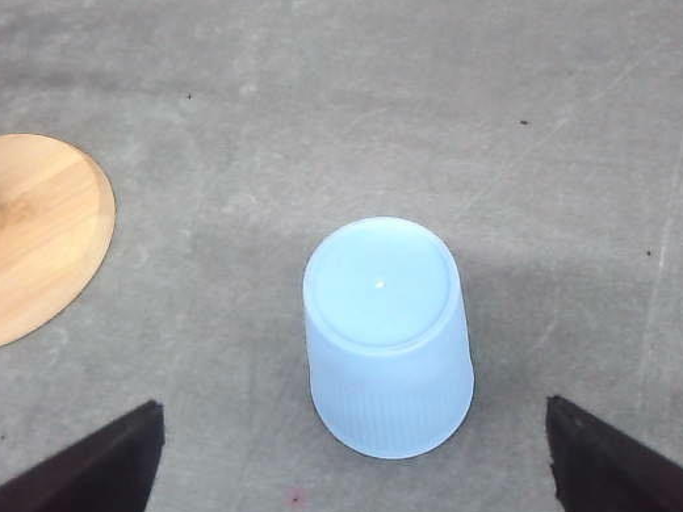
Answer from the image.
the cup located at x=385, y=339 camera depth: 202 mm
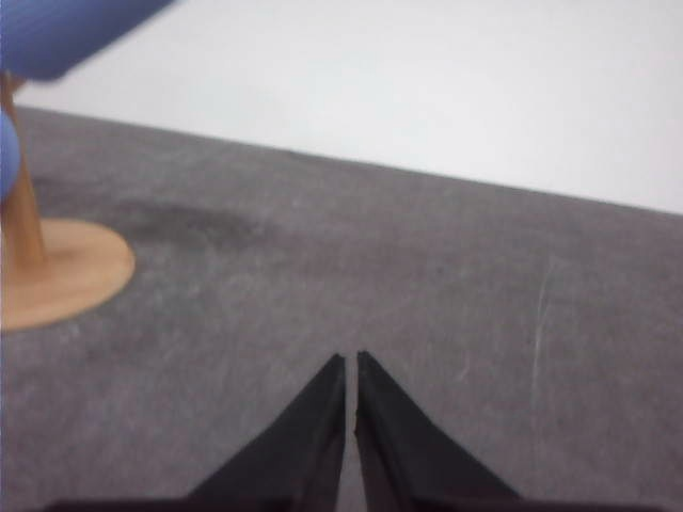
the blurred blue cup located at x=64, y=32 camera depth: 263 mm
